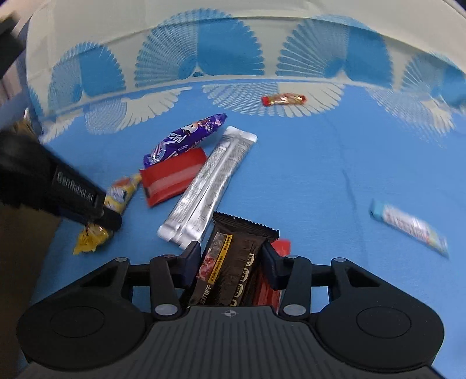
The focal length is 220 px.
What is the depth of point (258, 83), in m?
0.377
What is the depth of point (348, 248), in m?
0.161
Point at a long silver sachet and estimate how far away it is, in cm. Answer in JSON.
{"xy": [185, 225], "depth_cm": 18.8}
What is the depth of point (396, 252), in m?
0.148
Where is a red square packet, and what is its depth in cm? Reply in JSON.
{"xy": [169, 178], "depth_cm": 23.0}
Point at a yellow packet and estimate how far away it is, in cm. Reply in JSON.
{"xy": [122, 190], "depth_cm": 21.5}
